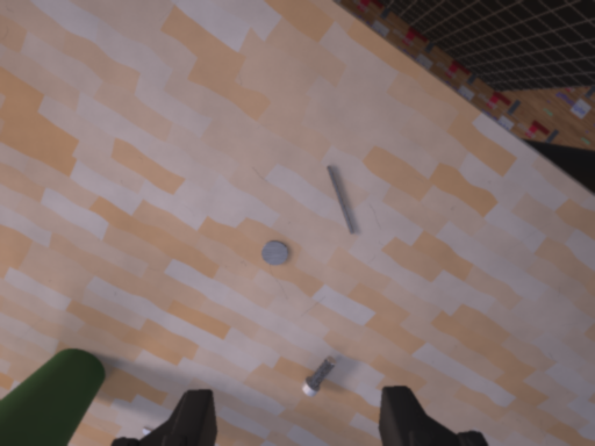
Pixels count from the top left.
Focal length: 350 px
(1) I want to know how far the bolt at (317, 376) is from the camera. I need it in cm.
Solution: 30.6
(2) Could you estimate how far the cup at (51, 401) is from the camera? I need it in cm.
Solution: 26.2
(3) The spot at pixel (200, 379) — depth? I need it in cm.
Solution: 32.4
